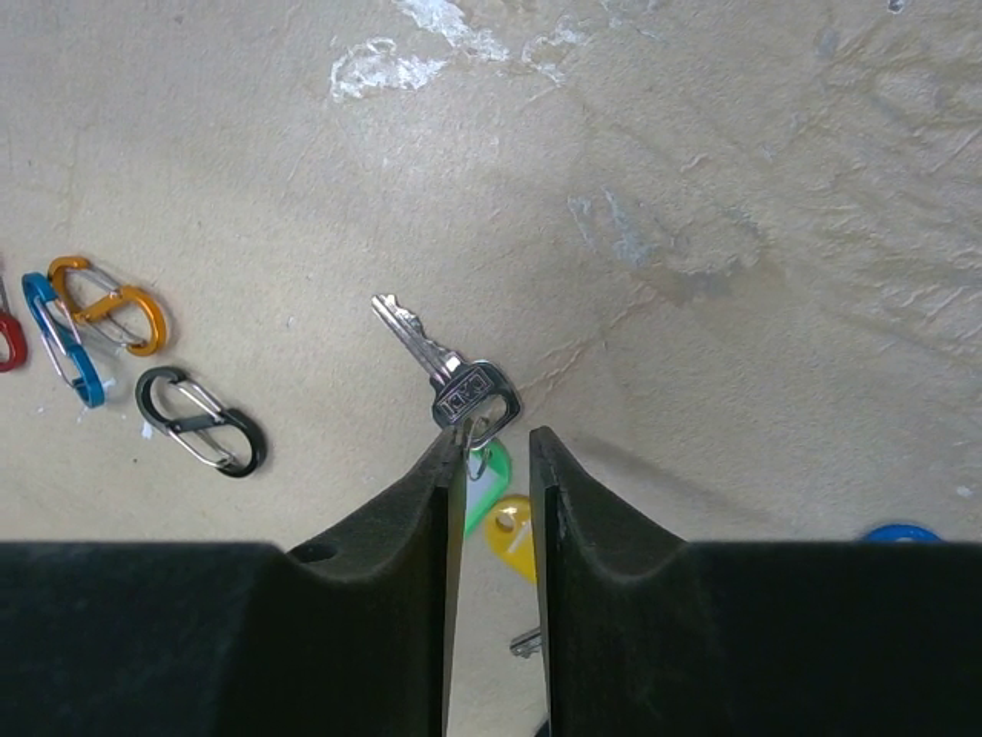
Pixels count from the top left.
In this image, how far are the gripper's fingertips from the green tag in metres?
0.035 meters

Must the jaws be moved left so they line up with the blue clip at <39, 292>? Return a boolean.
true

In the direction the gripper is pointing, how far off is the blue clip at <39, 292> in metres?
0.072 meters

